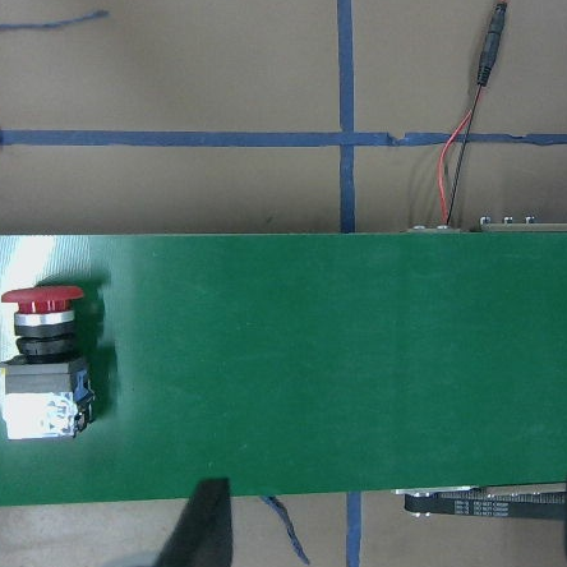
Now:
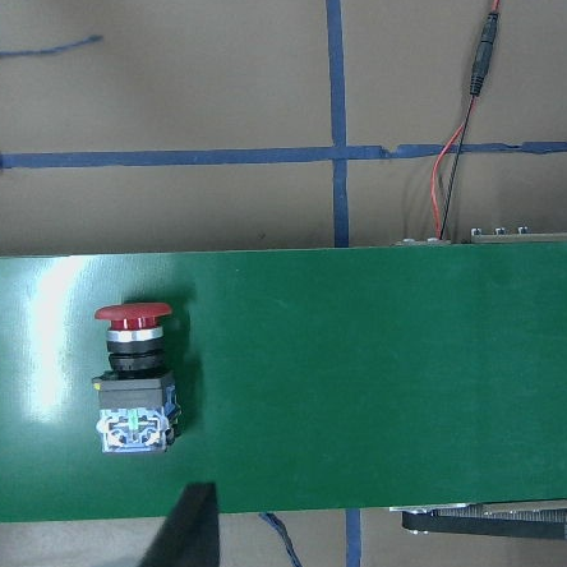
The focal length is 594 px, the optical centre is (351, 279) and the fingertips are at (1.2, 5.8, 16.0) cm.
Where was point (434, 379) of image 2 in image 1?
[437, 365]
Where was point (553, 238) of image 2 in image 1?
[560, 228]
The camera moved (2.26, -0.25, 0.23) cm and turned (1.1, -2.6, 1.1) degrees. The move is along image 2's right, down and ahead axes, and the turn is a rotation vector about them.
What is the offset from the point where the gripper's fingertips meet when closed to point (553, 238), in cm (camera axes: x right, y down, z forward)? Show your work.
Match in image 1: (560, 228)
Lens distortion: small
Corrected for the turn = (560, 228) rotated by (-1.1, 2.6, -1.1) degrees = (590, 234)
Parallax in x = 590 - 553 = 37 px
Pixels from centre = 590 - 351 = 239 px
Depth = (focal length × move right - pixels from centre × move ahead) / parallax = (594 × 2.26 - 239 × 0.23) / 37 = (1342.44 - 54.97) / 37 = 1287.47 / 37 = 34.8 cm
Right of the camera = (x - centre x) × depth / focal length = (553 - 351) × 34.8 / 594 = 11.8 cm
Down from the camera = (y - centre y) × depth / focal length = (238 - 279) × 34.8 / 594 = -2.4 cm
Offset = (right, down, depth) - fingertips = (11.8, -2.4, 34.8) - (1.2, 5.8, 16.0) = (10.6, -8.2, 18.8) cm
Between the fingers? no
